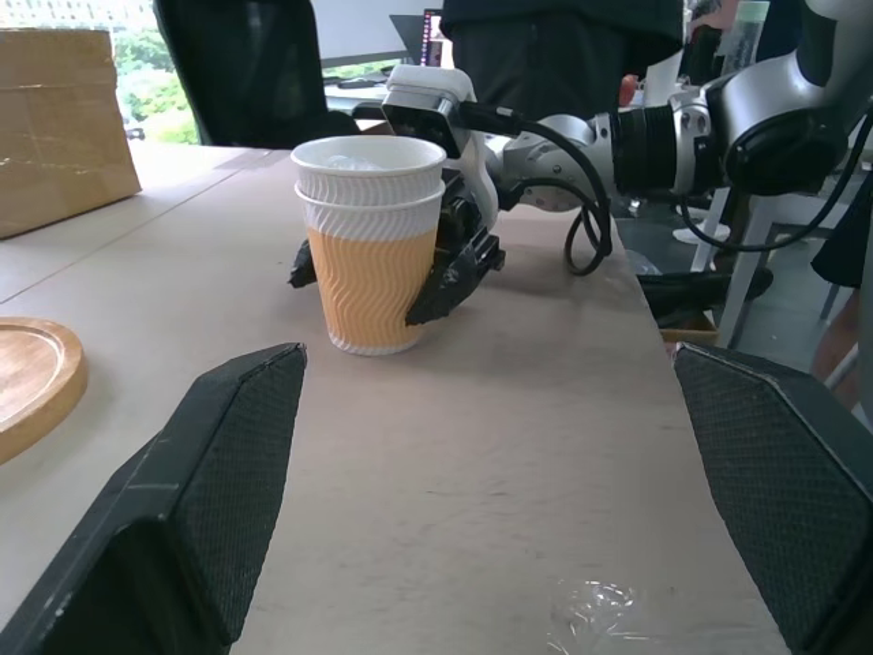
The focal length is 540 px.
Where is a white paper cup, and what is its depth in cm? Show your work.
Location: (362, 187)
Opposite edges: (299, 170), (441, 170)
Apparent span = 441 - 299 = 142 px
Actual span: about 6.4 cm
Distance = focal length * actual span / apparent span = 540 * 6.4 / 142 = 24.3 cm
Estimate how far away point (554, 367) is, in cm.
27.0
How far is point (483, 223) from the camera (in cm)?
32.9
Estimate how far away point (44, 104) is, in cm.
42.4
